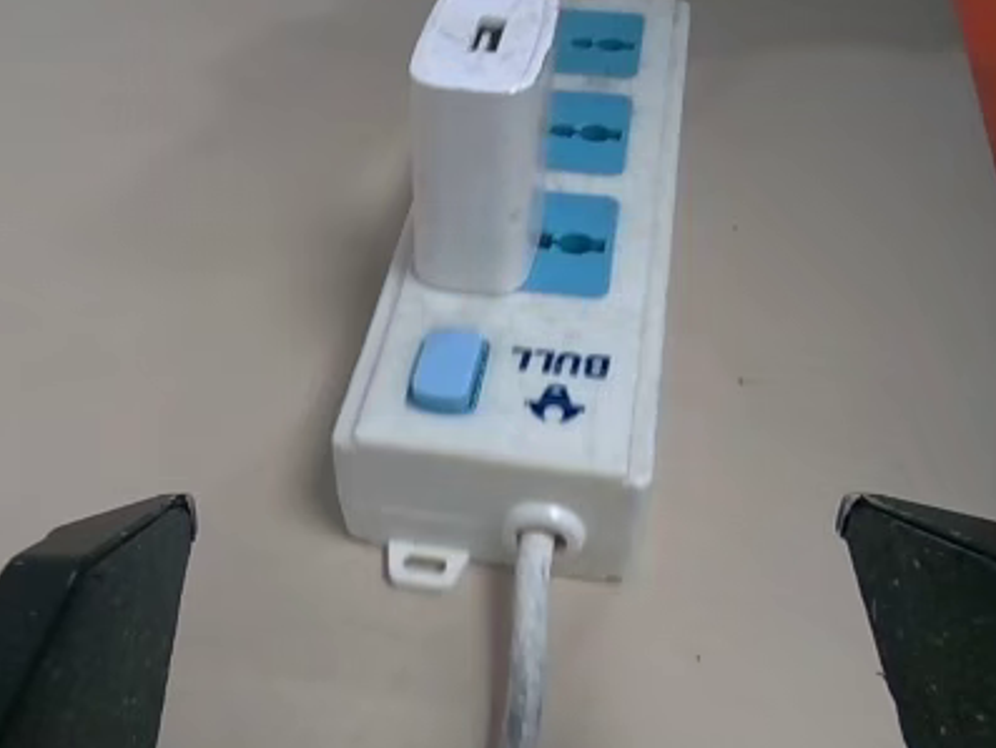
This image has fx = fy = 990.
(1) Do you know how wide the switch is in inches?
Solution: 0.5
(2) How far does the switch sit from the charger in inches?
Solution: 1.5
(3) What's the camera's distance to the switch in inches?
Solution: 6.9
